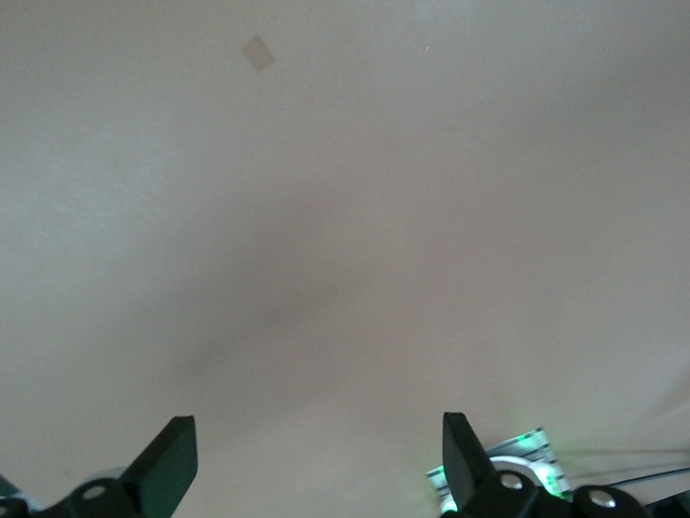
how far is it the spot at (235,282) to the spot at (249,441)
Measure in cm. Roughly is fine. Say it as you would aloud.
twenty-seven centimetres
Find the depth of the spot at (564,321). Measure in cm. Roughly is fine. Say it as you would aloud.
fifty-seven centimetres
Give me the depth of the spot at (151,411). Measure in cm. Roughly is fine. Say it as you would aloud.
sixty-one centimetres
